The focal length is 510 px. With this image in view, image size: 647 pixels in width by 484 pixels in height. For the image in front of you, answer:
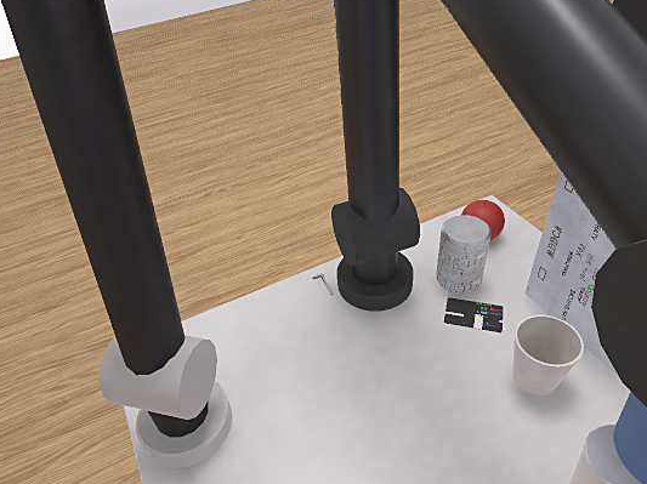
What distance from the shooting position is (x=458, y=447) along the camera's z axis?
2.108 feet

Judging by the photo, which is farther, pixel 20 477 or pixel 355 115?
pixel 20 477

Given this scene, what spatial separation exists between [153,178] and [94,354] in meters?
1.123

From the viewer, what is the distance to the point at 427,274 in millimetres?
869

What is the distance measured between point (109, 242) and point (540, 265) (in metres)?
0.599

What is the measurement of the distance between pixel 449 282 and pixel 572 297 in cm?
17.7

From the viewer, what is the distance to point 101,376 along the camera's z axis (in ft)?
1.876

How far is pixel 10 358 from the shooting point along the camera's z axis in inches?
73.36

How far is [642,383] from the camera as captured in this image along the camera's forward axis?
25.5 cm

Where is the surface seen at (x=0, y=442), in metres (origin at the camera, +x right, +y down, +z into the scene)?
(-1.035, 0.642, 1.613)

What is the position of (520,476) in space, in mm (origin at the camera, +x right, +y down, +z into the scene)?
(236, 281, 611)

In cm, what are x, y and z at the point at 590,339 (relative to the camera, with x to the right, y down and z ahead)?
(37.7, 13.7, 72.3)

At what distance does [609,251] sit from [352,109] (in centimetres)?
36.4

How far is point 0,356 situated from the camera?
1875mm

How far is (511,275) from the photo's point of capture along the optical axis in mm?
854

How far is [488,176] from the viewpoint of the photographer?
8.159 feet

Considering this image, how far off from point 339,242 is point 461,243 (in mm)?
184

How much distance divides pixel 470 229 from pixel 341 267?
21.3 centimetres

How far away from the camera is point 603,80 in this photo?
0.268 m
